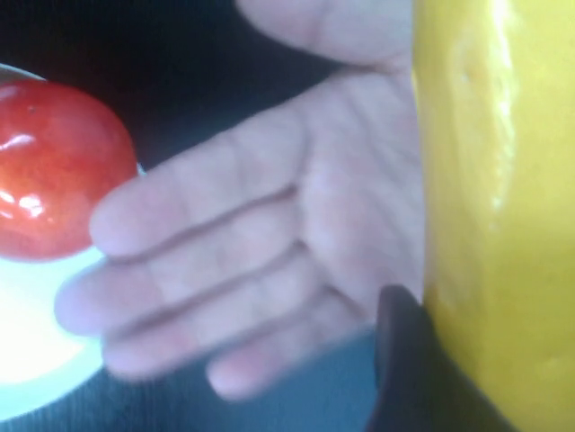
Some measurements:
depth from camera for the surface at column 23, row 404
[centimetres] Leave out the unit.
29.5
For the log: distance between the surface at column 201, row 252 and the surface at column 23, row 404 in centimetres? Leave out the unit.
20.2
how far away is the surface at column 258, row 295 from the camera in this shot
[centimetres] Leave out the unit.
16.5
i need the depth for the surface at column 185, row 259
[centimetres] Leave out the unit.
15.6
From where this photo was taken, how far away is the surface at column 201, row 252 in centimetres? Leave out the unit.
15.6
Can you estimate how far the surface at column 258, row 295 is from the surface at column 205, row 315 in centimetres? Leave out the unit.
1.7
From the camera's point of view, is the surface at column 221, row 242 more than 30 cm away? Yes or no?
No
